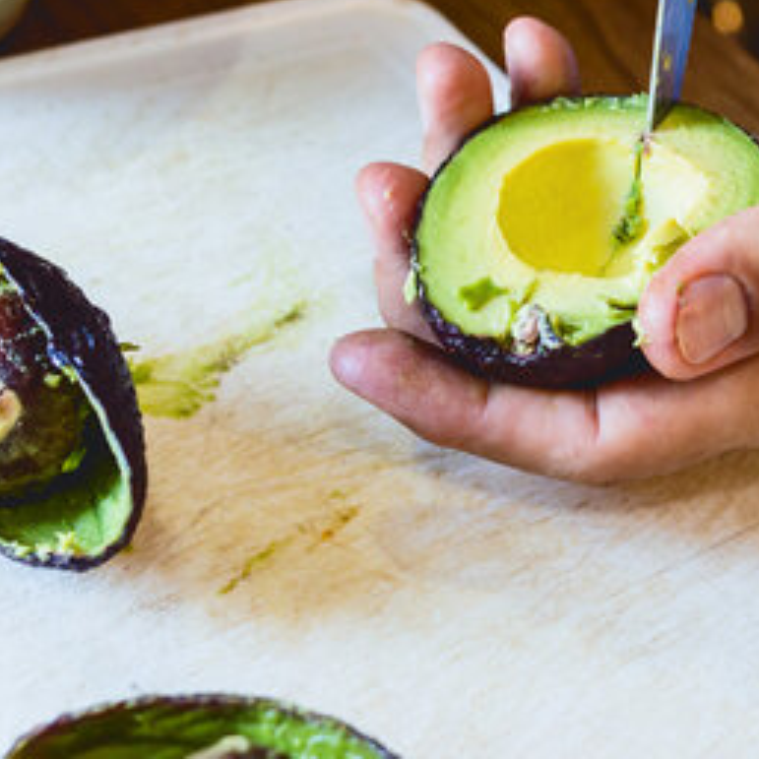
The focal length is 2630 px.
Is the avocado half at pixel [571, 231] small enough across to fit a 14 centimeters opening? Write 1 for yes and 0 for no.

1

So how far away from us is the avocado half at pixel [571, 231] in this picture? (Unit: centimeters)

~61.4 centimeters

